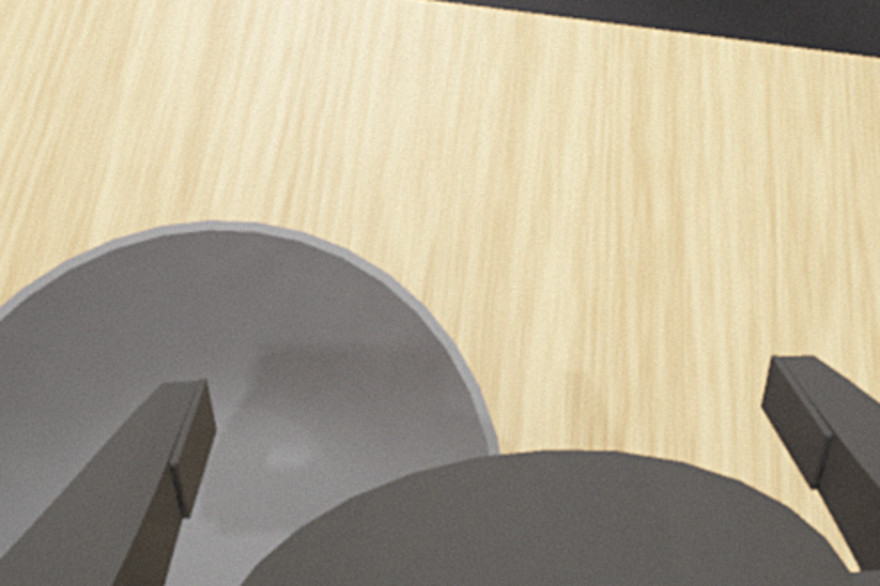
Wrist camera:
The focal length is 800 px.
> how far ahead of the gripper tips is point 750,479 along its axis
8.4 centimetres
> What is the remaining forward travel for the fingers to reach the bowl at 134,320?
10.1 centimetres
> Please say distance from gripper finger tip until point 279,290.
12.5 centimetres
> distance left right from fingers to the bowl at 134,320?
left 9.4 centimetres
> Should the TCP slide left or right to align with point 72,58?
left
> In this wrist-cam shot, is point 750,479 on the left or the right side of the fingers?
right
